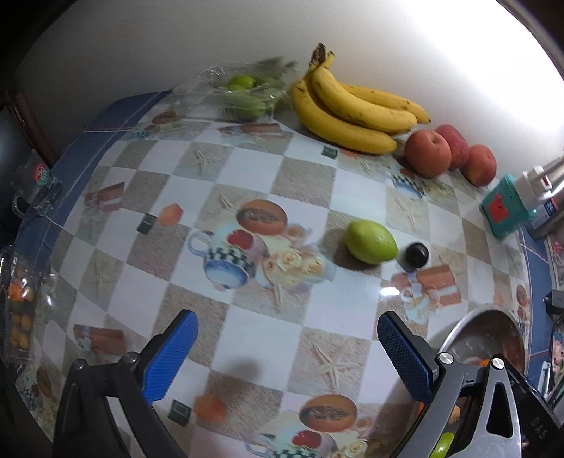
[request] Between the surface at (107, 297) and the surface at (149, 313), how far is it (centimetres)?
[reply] 6.5 centimetres
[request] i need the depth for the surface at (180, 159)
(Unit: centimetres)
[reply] The depth is 25.2 centimetres.
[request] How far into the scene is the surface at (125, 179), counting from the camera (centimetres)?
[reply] Somewhere near 23.8 centimetres.
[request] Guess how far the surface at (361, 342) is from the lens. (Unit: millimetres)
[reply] 177 millimetres from the camera.
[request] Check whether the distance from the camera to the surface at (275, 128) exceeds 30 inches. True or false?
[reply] False
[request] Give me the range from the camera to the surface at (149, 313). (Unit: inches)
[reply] Somewhere near 6.9 inches.
